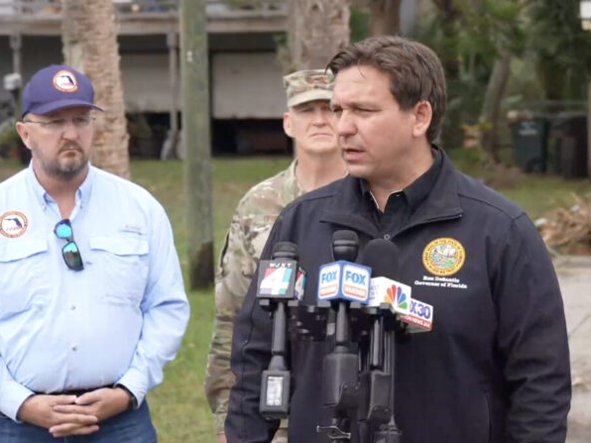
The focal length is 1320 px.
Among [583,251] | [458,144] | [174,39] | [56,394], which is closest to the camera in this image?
[56,394]

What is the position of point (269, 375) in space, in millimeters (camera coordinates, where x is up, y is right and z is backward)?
(-365, -62, -3145)

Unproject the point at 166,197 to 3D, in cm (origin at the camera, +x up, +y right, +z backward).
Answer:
(41, -223, -2291)

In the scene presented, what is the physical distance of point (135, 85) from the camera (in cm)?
3773

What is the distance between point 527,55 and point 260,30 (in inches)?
433

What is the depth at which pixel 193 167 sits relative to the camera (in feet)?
38.7

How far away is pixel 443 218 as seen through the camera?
3.41 meters

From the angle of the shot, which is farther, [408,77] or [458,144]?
[458,144]

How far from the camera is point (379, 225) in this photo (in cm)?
349

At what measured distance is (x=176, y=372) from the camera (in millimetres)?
9004

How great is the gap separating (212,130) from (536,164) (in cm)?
1366

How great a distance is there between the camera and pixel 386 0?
73.6 feet

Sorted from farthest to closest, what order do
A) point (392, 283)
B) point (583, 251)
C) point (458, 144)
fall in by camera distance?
point (458, 144), point (583, 251), point (392, 283)

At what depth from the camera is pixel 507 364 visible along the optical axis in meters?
3.43

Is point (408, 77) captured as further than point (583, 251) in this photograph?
No

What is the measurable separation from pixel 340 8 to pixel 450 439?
7433 mm

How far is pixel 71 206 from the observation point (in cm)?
467

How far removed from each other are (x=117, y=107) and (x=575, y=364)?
452cm

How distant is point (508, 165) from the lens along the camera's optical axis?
27.4 m

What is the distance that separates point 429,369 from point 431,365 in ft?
0.04

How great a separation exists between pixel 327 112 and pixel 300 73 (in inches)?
7.3

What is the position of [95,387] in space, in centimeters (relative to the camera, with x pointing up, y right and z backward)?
(-57, -68, -454)
